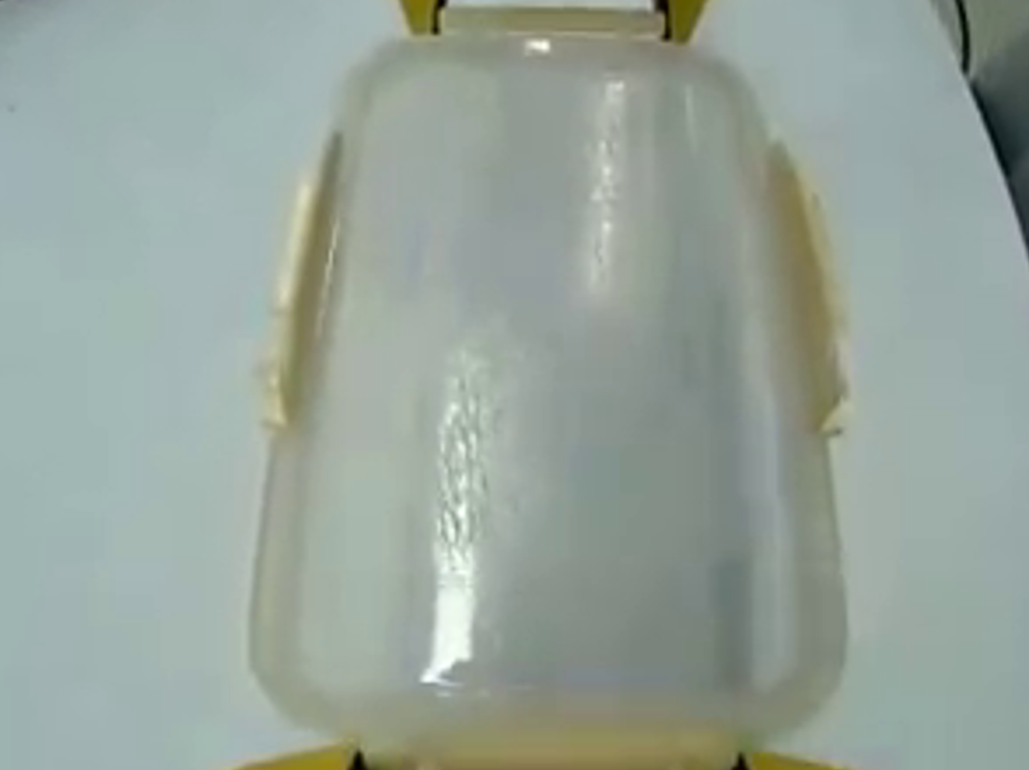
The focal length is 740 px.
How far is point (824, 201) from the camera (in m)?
0.29
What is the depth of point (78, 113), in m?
0.36
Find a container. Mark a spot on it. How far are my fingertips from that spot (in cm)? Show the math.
Where the fingertips would meet: pixel (539, 699), depth ≈ 12.4 cm
Container: pixel (551, 572), depth ≈ 13.7 cm
Forward = object depth - fingertip depth = 13.7 - 12.4 = 1.3 cm
Right of the fingertips ≈ 0.2 cm
Down from the fingertips ≈ -2.1 cm
Distance = √(forward² + right² + down²) = √(1.3² + 0.2² + (-2.1)²) = 2.5 cm
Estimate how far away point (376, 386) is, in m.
0.15
